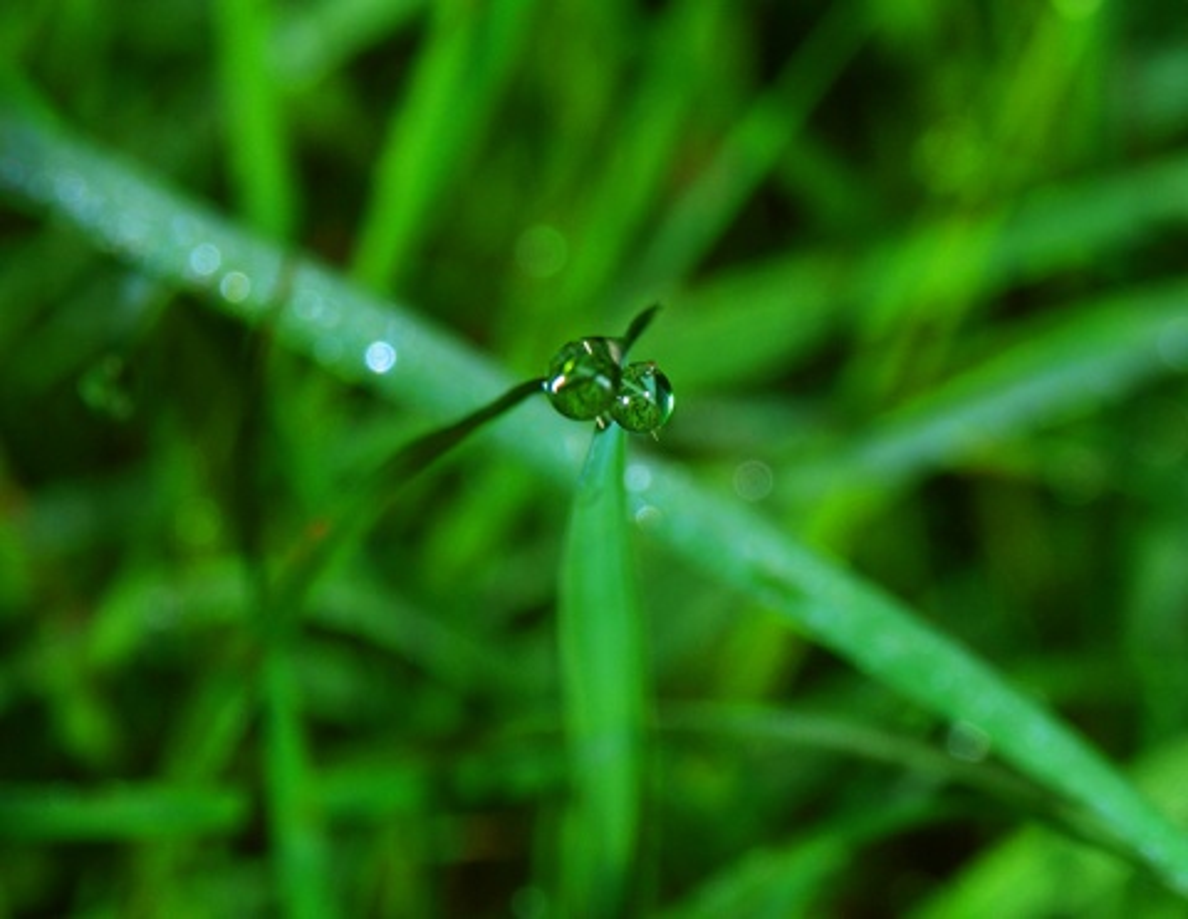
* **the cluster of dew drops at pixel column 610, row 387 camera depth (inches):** 3
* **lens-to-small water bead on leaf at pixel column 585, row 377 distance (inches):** 3
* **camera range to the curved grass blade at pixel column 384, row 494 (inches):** 3
